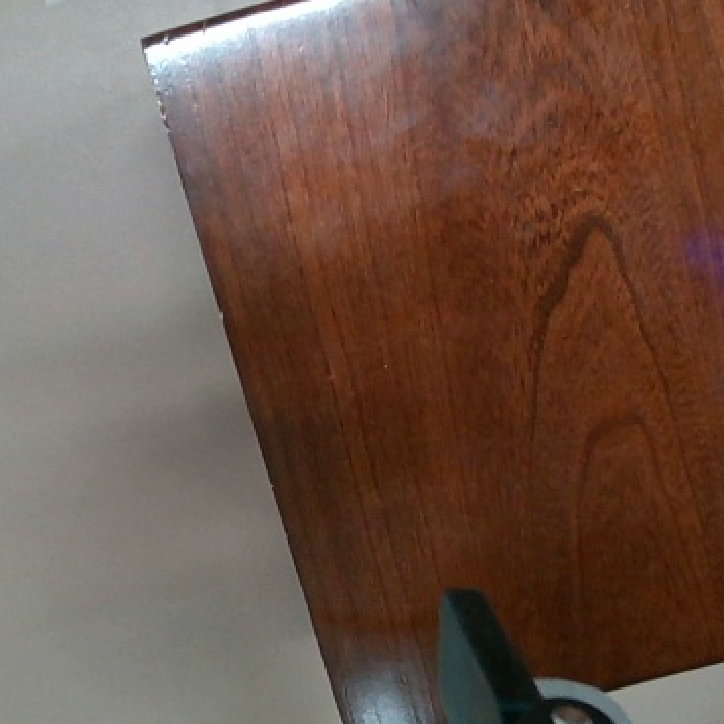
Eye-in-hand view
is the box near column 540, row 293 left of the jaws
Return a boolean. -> false
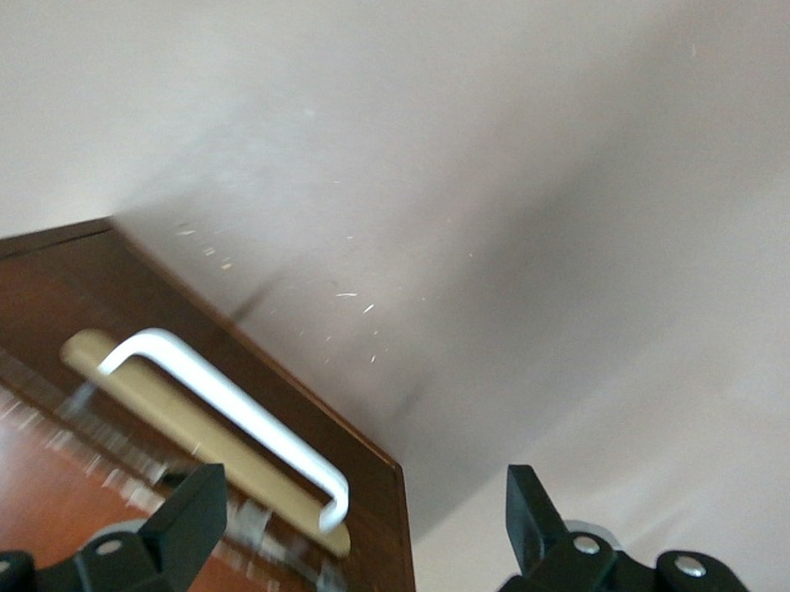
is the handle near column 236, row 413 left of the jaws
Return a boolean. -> true
